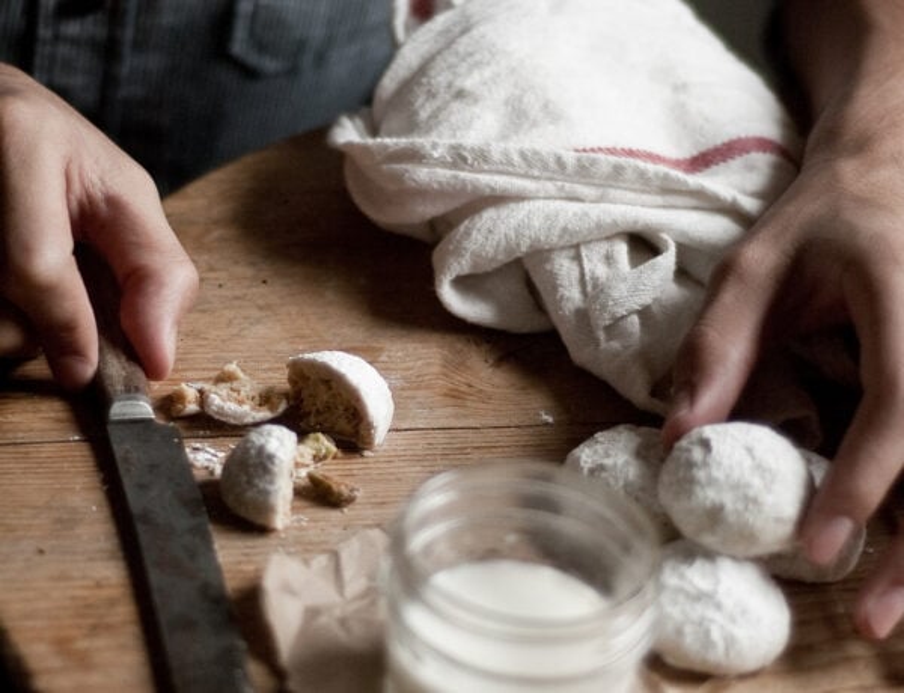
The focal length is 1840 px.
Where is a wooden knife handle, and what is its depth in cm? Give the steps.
Position in the image: (110, 330)
Endpoints: (86, 246), (125, 393)
Size in pixels = √((125 − 86)² + (393 − 246)²) = 152 px
Physical size ≈ 4.8 cm
Distance from the camera = focal length × physical size ÷ size in pixels = 1840 × 4.8 ÷ 152 = 58.1 cm
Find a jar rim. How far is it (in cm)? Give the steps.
Position in the image: (529, 479)
Endpoints: (397, 522), (656, 549)
Size in pixels = √((656 − 397)² + (549 − 522)²) = 260 px
Physical size ≈ 6.8 cm
Distance from the camera = focal length × physical size ÷ size in pixels = 1840 × 6.8 ÷ 260 = 48.1 cm
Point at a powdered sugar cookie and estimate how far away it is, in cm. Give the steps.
Position in the image: (736, 488)
Endpoints: (662, 469), (805, 506)
Size in pixels = √((805 − 662)² + (506 − 469)²) = 148 px
Physical size ≈ 4.0 cm
Distance from the camera = focal length × physical size ÷ size in pixels = 1840 × 4.0 ÷ 148 = 49.7 cm
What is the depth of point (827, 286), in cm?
56.5
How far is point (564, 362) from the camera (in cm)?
61.2
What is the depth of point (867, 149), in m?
0.608
